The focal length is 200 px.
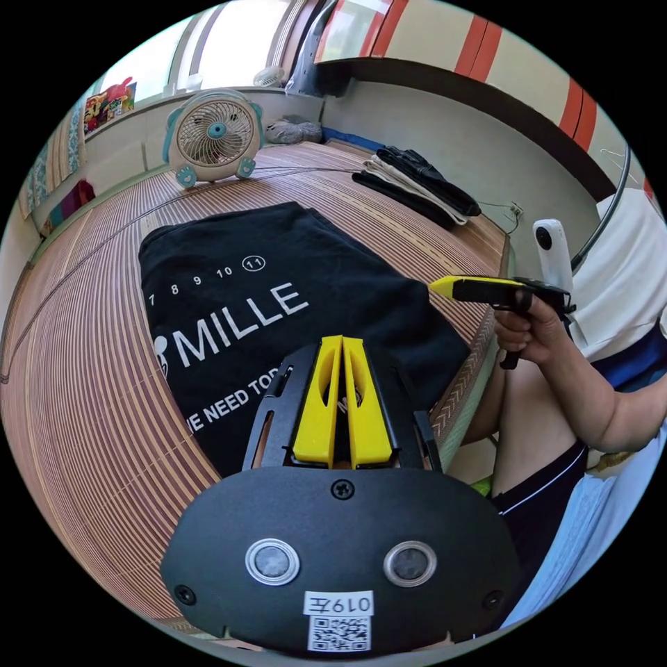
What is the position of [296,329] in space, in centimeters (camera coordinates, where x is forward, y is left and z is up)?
(23.2, 5.0, 1.1)

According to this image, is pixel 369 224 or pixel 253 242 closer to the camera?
pixel 253 242

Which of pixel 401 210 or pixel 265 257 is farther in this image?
pixel 401 210

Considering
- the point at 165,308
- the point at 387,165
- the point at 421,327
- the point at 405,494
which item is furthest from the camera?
the point at 387,165

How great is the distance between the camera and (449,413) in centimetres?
24.6

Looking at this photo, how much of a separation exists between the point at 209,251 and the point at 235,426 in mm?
253

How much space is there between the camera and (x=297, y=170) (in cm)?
63.6

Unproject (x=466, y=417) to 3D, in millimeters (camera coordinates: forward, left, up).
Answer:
(264, -212, -129)

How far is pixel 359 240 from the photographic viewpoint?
39.9cm

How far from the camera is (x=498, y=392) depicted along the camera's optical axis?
41.6cm

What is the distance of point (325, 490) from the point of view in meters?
0.05

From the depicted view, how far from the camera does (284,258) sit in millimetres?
287

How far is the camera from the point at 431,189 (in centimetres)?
51.4

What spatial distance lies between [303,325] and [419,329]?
0.16 meters

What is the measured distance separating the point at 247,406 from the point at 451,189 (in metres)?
0.79

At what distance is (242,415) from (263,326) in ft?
0.34

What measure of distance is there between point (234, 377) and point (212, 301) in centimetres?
10.6

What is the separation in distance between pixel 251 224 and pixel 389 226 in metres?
0.35

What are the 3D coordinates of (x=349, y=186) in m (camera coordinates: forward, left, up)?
(0.593, -0.044, 0.560)

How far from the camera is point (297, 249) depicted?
301 mm

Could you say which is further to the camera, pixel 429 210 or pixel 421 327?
pixel 429 210

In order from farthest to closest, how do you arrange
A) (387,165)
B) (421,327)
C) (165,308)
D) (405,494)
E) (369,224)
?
(387,165) > (369,224) > (421,327) > (165,308) > (405,494)

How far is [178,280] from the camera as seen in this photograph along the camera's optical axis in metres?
0.20
